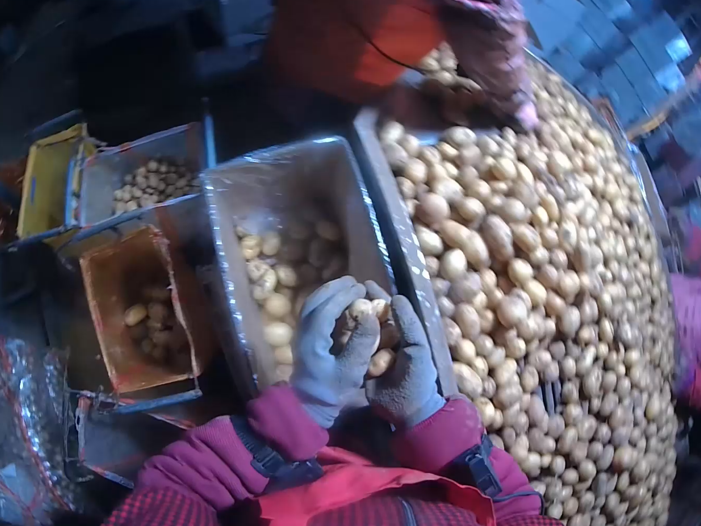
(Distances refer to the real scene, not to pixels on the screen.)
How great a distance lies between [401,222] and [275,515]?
15.59 inches

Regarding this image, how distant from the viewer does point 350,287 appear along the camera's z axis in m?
0.335

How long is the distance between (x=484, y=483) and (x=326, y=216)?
576mm

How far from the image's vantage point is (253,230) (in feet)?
2.165

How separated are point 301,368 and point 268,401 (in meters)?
0.048

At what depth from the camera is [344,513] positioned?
183 millimetres

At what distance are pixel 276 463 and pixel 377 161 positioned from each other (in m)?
0.433

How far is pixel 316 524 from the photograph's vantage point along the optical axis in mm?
165

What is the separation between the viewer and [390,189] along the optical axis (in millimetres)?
474

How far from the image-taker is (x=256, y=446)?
28.3 centimetres

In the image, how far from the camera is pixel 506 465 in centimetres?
28.5

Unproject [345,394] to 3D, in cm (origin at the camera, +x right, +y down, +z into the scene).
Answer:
(-0.2, 13.3, 30.8)

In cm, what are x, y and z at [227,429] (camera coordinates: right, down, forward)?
(-12.5, 17.6, 28.9)

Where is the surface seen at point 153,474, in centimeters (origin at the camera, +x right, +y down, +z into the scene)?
(-19.4, 22.1, 23.2)

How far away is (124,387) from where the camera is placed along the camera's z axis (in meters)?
0.443

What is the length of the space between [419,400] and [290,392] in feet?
0.440

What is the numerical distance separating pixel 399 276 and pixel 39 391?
1.091m

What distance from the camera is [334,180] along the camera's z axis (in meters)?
0.589
